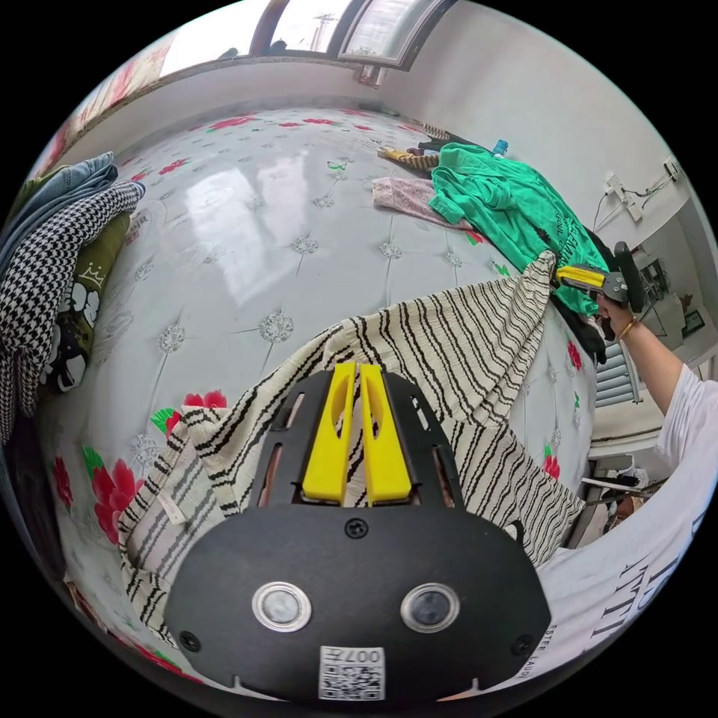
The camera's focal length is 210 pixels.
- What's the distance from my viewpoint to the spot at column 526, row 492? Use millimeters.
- Roughly 221 millimeters from the viewpoint.
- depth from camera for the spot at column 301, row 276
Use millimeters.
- Looks like 239 millimeters.
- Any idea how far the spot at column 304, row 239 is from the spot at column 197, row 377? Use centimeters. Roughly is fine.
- I get 22 centimeters.
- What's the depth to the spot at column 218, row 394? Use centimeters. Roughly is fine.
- The spot at column 218, row 394 sits about 18 centimeters away.
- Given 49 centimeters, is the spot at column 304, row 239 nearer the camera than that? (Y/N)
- Y
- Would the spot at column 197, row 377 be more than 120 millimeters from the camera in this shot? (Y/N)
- Y
